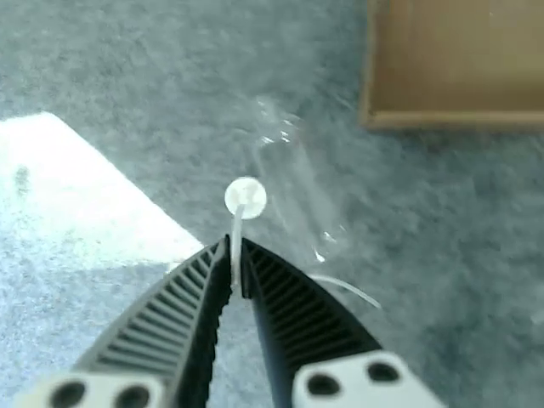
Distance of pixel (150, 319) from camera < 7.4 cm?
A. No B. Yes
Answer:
A
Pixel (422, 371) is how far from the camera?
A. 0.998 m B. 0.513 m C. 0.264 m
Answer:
C
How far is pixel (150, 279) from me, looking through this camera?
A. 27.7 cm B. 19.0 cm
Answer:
A
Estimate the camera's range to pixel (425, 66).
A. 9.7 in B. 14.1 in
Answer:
A
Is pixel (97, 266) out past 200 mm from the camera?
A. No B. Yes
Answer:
B
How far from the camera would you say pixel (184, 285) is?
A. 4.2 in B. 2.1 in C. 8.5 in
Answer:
A
